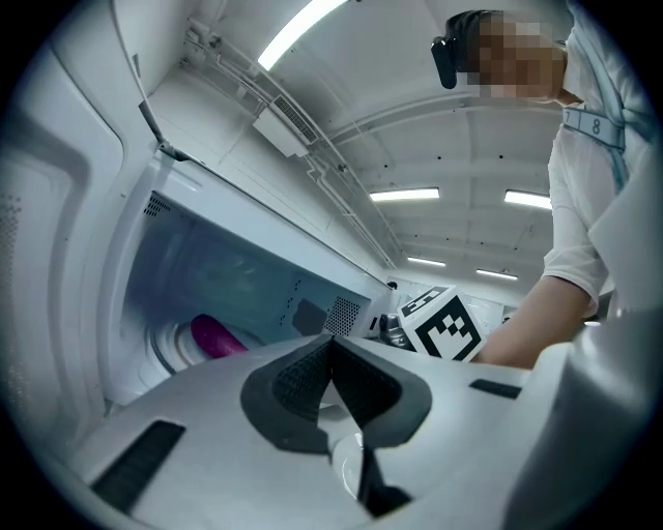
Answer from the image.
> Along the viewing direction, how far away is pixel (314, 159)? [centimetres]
258
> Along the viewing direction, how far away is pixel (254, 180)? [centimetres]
238
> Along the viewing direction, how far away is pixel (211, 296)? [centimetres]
30
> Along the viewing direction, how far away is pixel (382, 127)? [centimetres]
189
